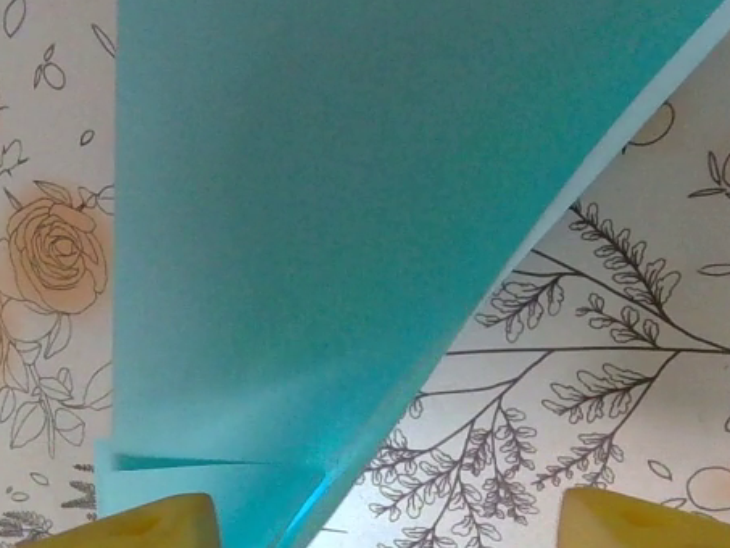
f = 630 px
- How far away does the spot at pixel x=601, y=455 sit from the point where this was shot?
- 11.1 cm
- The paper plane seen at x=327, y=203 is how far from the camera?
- 11.4 cm
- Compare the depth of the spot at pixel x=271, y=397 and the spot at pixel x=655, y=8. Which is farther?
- the spot at pixel x=271, y=397
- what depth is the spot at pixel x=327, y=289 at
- 11.8 cm
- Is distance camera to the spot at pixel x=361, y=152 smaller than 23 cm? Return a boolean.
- true
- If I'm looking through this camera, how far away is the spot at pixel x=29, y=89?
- 13.1 cm
